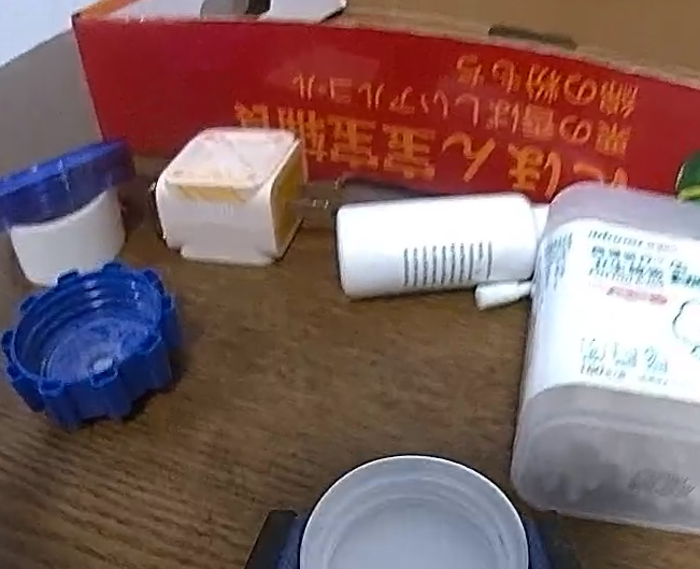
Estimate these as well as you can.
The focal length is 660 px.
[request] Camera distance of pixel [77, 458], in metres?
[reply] The depth is 0.165 metres.
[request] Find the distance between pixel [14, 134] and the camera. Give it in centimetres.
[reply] Estimated at 34.0 centimetres.
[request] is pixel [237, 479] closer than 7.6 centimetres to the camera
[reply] nope
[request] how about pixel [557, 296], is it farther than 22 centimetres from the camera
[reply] nope
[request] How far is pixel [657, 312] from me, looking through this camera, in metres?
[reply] Roughly 0.136 metres from the viewpoint.
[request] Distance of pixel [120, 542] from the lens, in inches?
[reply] That's 5.7 inches.
